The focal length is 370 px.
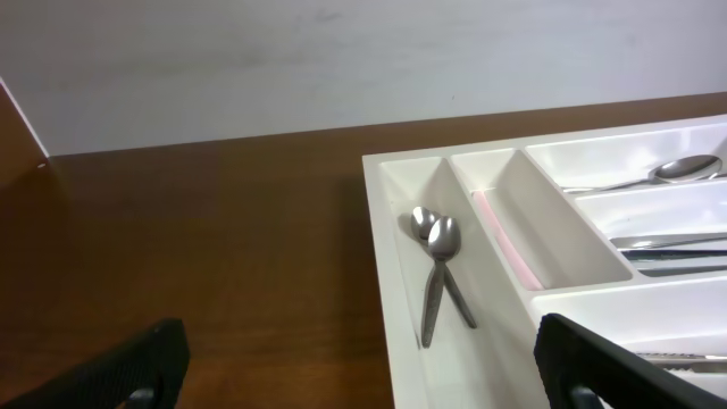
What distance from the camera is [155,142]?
637 millimetres

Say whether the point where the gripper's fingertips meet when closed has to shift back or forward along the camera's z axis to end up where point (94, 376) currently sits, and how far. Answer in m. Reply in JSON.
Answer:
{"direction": "back", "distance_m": 0.031}

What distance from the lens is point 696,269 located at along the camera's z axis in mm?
301

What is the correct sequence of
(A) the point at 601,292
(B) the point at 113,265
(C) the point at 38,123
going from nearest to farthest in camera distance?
(A) the point at 601,292, (B) the point at 113,265, (C) the point at 38,123

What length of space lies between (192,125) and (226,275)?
369 mm

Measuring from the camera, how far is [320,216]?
0.422m

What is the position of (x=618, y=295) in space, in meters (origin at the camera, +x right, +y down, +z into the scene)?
(0.167, 0.060, 0.240)

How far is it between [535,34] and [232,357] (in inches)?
23.13

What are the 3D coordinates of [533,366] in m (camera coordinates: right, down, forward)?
(0.101, 0.097, 0.220)

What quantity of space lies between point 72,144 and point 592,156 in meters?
0.800

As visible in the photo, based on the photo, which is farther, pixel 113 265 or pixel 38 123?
pixel 38 123

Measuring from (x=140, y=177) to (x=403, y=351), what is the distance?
508 mm

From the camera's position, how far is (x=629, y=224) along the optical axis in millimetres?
340

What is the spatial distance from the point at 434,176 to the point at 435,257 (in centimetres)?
10.8

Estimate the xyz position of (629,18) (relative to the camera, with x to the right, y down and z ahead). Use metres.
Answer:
(0.395, -0.278, 0.543)

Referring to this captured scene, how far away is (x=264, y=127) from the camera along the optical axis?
62.7 cm

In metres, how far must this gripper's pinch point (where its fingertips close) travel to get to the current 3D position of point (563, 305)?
0.200

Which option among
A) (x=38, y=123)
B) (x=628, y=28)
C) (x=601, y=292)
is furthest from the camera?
(x=38, y=123)

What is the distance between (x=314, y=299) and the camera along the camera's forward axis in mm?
322

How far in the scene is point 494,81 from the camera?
0.591m

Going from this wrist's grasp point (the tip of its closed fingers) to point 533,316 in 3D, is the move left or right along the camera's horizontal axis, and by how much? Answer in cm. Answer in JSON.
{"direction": "right", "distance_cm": 10.6}

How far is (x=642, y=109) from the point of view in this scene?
0.575 meters

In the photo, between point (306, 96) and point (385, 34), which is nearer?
point (385, 34)

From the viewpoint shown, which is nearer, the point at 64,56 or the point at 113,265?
the point at 113,265

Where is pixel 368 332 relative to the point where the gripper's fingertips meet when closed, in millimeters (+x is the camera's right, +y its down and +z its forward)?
(4, 66, 194)

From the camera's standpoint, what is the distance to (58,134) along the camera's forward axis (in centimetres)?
62.6

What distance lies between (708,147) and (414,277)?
0.379 m
